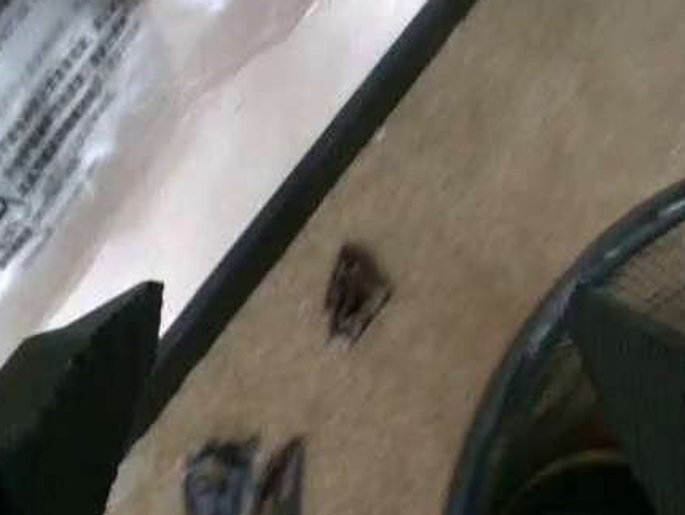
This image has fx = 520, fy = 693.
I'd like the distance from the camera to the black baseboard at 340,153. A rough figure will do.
0.44m.
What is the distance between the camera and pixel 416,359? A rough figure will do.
0.40m.
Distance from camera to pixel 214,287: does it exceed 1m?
Nope.
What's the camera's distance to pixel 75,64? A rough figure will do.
0.21m.
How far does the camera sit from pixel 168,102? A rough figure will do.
0.25m.
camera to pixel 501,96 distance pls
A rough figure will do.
0.46m.
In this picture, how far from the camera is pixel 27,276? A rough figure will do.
0.21m.
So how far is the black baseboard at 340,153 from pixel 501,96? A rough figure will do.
0.14m.
